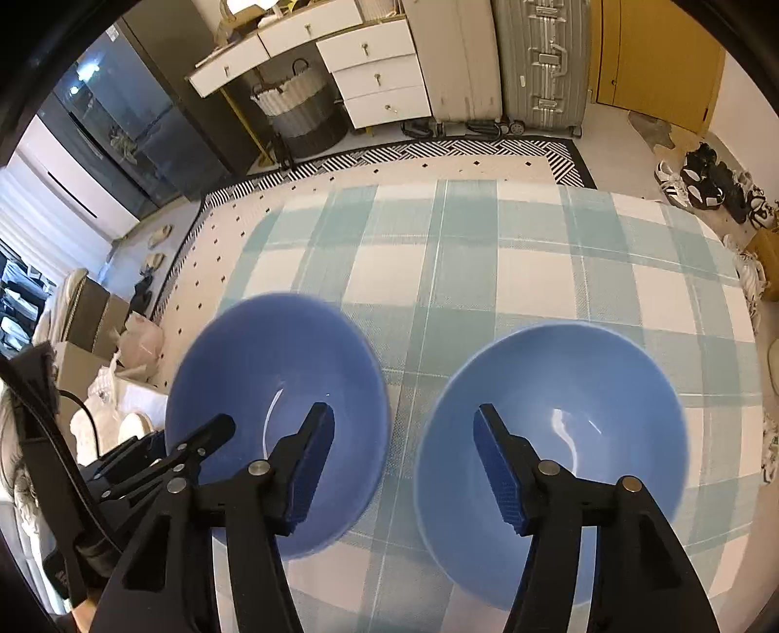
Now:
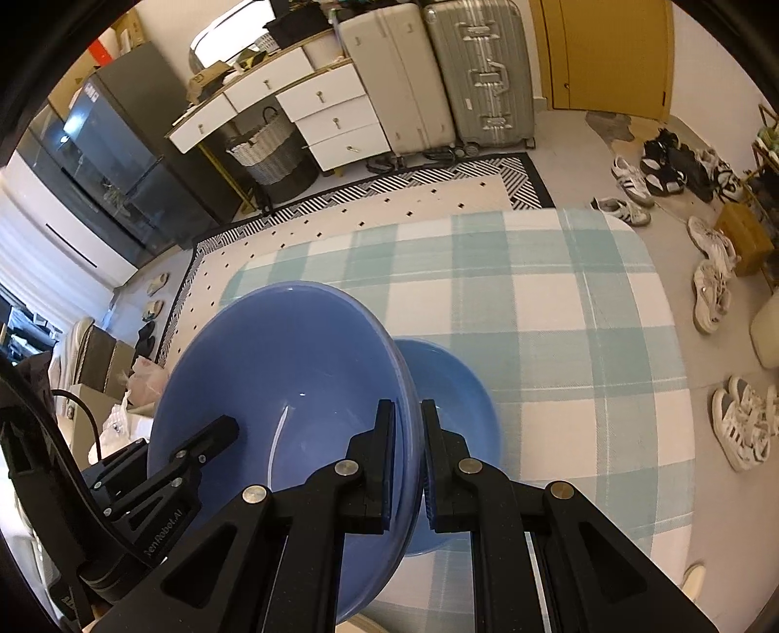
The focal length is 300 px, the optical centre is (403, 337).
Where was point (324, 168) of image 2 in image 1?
[356, 126]
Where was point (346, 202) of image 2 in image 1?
[378, 163]
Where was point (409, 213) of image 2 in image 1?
[450, 181]
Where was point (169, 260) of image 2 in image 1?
[173, 211]
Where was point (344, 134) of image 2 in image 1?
[384, 92]
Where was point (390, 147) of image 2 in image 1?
[431, 112]
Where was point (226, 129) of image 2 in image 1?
[250, 78]
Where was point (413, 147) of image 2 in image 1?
[456, 115]
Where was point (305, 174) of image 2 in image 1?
[333, 130]
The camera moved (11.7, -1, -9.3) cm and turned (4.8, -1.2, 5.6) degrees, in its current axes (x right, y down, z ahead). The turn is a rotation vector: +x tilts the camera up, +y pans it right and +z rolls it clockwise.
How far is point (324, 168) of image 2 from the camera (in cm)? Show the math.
Same point in image 1: (356, 126)
Lens distortion: too large to triangulate
Depth ≈ 133.9 cm
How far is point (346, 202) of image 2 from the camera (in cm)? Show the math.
Same point in image 1: (378, 163)
Lens distortion: too large to triangulate
Depth ≈ 130.0 cm
